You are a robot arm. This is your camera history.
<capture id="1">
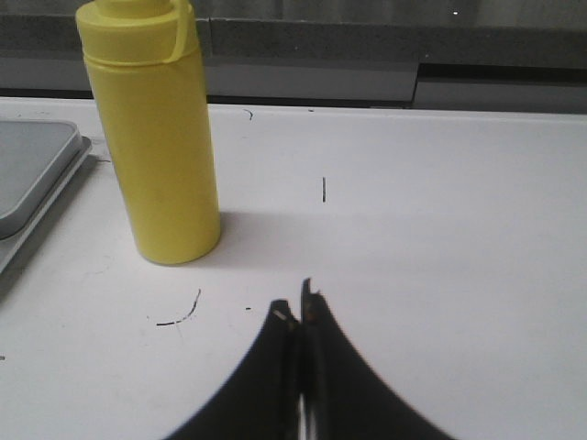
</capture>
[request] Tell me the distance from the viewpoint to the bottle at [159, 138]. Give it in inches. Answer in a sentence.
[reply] Looking through the camera, the bottle at [159, 138] is about 10.2 in away.
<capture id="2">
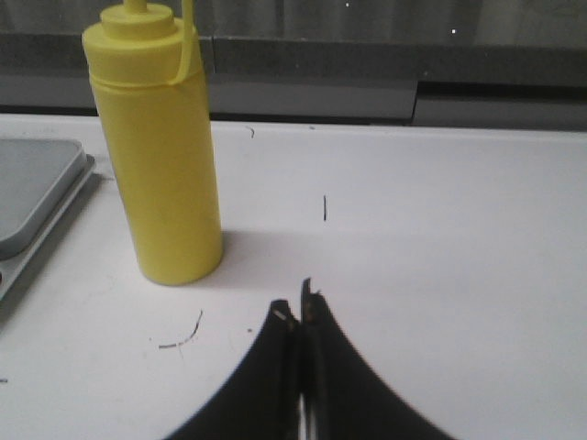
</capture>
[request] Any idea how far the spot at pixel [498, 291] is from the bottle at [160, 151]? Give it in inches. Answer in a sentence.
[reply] The distance of the spot at pixel [498, 291] from the bottle at [160, 151] is about 9.7 in.
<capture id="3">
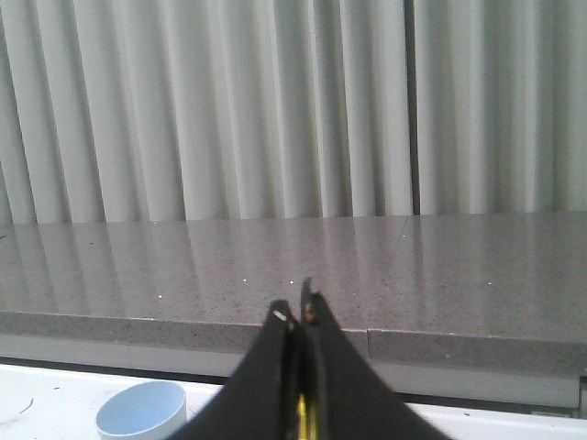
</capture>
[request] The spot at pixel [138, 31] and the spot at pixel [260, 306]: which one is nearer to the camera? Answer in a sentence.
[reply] Comparing the spot at pixel [138, 31] with the spot at pixel [260, 306], the nearer to the camera is the spot at pixel [260, 306].
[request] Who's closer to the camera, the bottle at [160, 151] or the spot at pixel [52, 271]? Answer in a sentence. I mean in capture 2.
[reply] Comparing the bottle at [160, 151] with the spot at pixel [52, 271], the nearer to the camera is the bottle at [160, 151].
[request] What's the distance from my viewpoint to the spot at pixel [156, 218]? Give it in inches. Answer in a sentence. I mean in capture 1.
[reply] The scene depth at the spot at pixel [156, 218] is 11.6 in.
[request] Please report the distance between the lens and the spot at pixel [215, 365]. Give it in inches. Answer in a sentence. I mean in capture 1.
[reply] The camera is separated from the spot at pixel [215, 365] by 10.2 in.
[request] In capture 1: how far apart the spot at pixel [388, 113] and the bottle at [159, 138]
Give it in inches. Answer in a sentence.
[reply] The Euclidean distance from the spot at pixel [388, 113] to the bottle at [159, 138] measures 12.7 in.
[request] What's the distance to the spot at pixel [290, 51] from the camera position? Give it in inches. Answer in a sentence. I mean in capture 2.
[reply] The spot at pixel [290, 51] lies at roughly 18.9 in from the camera.
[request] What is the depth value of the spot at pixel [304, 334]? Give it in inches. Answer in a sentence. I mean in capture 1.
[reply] Relative to the camera, the spot at pixel [304, 334] sits at a depth of 3.7 in.
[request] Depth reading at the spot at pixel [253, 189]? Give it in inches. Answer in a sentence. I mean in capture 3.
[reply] From the lens, the spot at pixel [253, 189] is about 50.3 in away.
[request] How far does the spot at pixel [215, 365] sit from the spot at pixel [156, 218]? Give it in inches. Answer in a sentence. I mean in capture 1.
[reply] The distance from the spot at pixel [156, 218] to the spot at pixel [215, 365] is 4.0 in.
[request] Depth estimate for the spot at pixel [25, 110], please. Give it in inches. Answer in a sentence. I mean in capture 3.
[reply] The camera sees the spot at pixel [25, 110] at a depth of 54.2 in.
